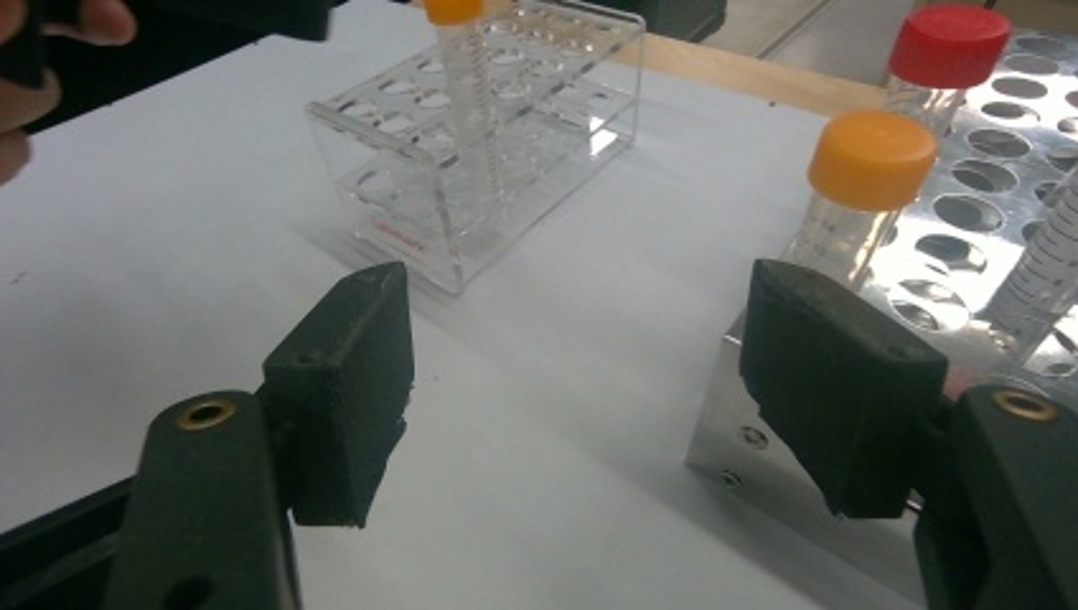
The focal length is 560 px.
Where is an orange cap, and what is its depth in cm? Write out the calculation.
Location: (873, 158)
Endpoints: (820, 143), (923, 177)
Size in the image = √((923 − 820)² + (177 − 143)²) = 108 px
True size ≈ 2.0 cm
Distance = focal length × true size ÷ size in the image = 560 × 2.0 ÷ 108 = 10.4 cm
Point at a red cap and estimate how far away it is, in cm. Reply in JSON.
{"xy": [952, 36], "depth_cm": 11.9}
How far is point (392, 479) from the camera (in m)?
0.200
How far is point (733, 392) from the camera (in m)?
0.156
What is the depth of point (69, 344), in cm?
25.0
